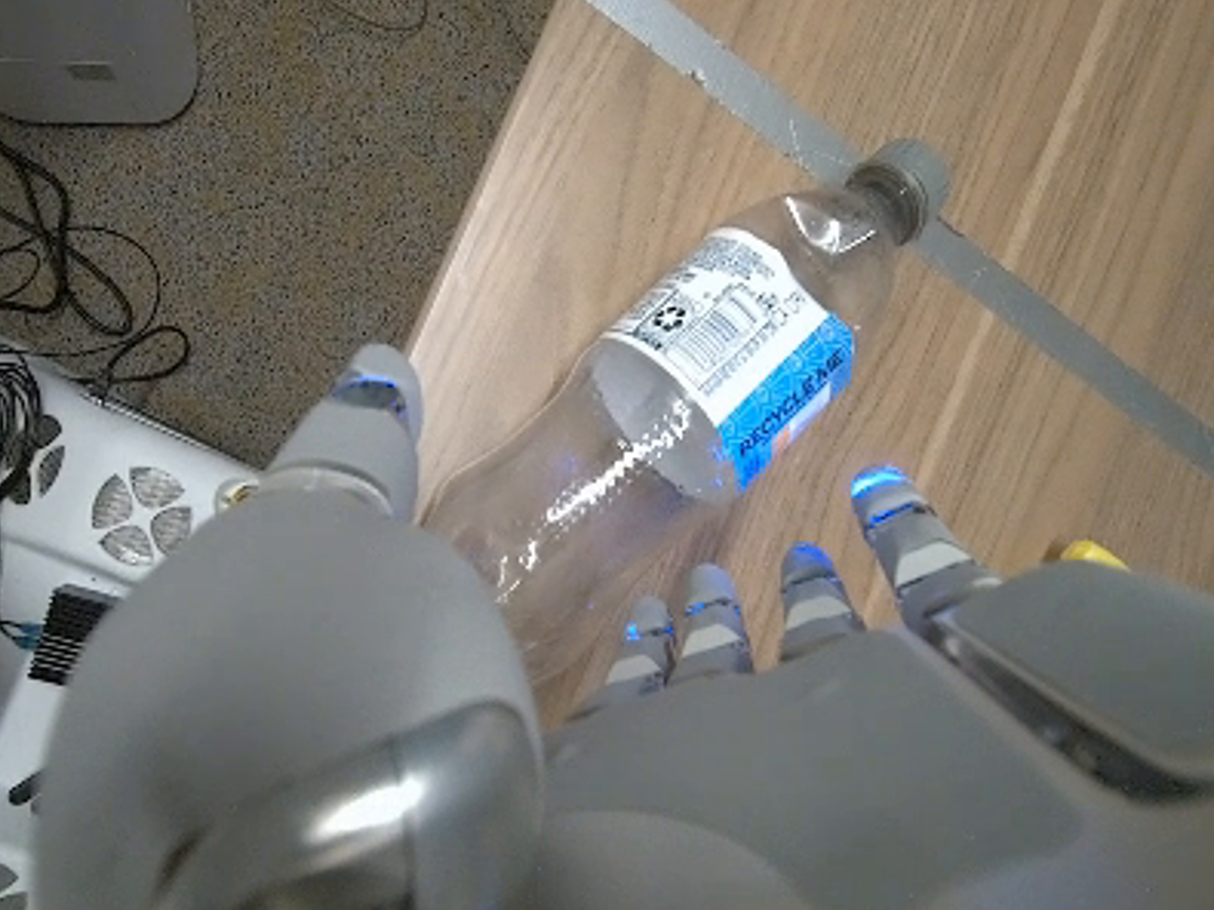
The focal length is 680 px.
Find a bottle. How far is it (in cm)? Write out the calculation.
Location: (708, 376)
Endpoints: (627, 312), (773, 458)
Size in the image = √((773 − 627)² + (458 − 312)²) = 206 px
Physical size ≈ 6.1 cm
Distance from the camera = focal length × physical size ÷ size in the image = 680 × 6.1 ÷ 206 = 20.1 cm
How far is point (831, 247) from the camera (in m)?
0.21
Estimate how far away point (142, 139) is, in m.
0.98
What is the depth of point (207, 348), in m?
1.02
